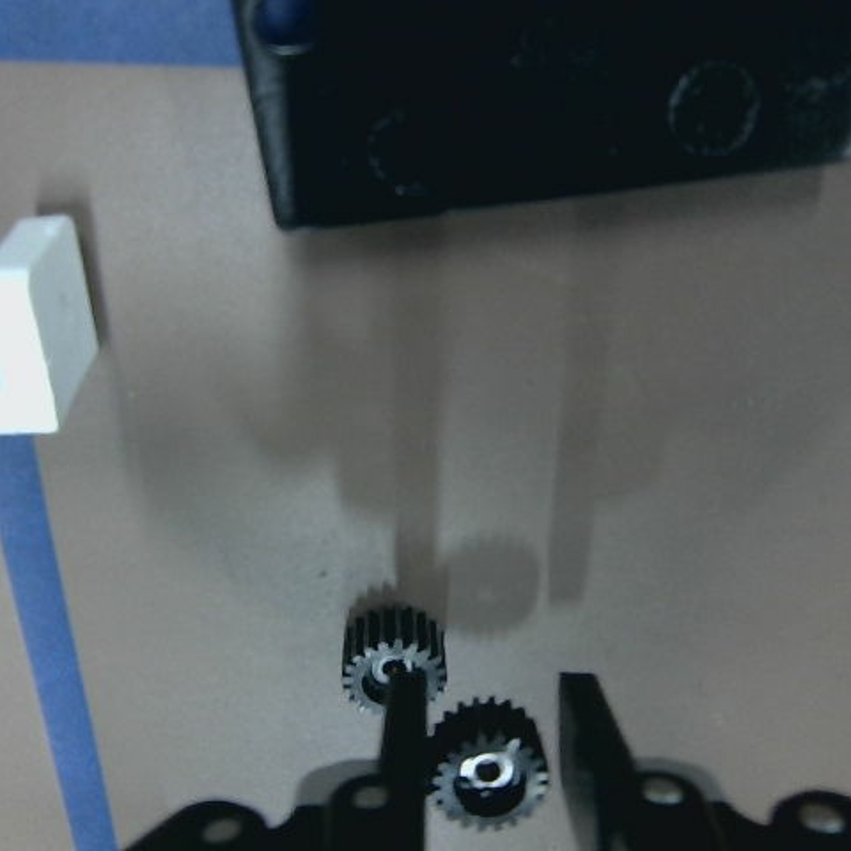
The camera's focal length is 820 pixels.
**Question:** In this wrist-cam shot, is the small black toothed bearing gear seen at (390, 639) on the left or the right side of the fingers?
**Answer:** left

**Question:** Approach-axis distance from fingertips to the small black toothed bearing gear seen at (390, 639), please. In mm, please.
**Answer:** 8 millimetres

